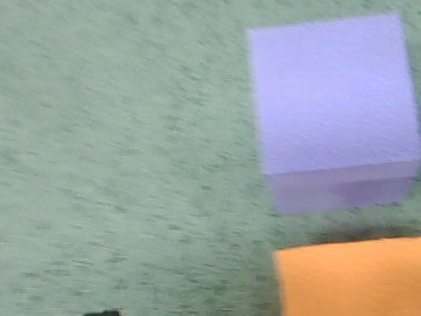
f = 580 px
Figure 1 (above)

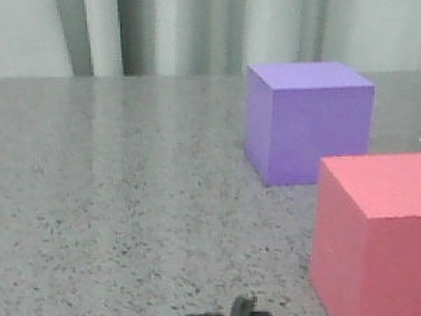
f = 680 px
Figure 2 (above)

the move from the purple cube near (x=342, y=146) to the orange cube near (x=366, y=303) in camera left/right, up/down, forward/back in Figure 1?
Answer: Right 6 mm; down 56 mm; back 18 mm.
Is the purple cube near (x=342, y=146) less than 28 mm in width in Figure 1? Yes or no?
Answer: No.
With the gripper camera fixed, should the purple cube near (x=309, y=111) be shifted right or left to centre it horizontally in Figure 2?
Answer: Left.
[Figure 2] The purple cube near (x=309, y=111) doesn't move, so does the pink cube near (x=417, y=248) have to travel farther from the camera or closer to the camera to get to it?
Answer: Farther.
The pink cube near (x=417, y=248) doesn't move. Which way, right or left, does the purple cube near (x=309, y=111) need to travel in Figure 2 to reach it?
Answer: Right.
